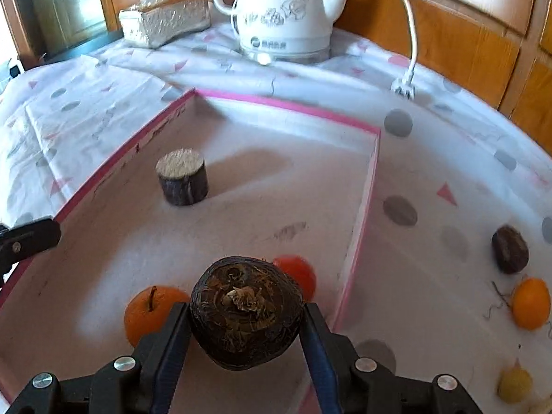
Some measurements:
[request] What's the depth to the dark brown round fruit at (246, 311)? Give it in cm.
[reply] 10.0
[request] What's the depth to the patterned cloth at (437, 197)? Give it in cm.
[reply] 20.4
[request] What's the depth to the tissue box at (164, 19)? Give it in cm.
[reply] 43.5
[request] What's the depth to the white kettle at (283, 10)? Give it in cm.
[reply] 29.5
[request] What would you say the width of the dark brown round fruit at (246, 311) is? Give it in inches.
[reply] 1.7
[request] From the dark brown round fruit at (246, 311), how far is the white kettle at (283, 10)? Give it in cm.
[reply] 38.1
